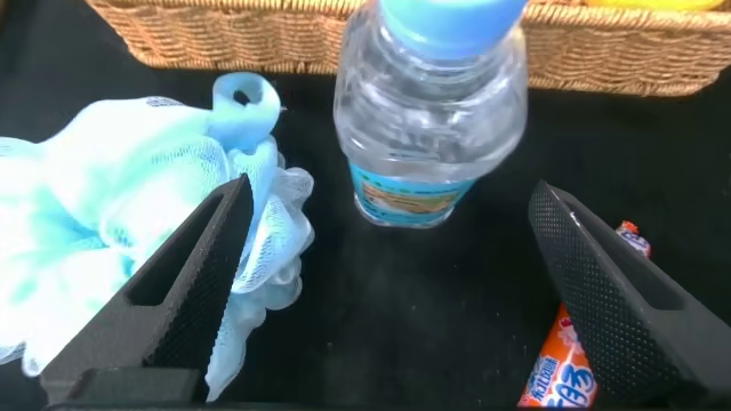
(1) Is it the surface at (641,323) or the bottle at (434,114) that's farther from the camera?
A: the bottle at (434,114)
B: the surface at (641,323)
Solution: A
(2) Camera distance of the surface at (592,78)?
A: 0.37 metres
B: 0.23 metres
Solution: B
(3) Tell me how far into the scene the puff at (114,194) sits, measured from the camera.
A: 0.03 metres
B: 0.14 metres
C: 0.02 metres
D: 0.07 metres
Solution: B
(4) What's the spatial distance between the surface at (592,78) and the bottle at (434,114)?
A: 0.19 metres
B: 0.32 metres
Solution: A
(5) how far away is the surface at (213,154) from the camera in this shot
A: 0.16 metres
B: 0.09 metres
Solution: A
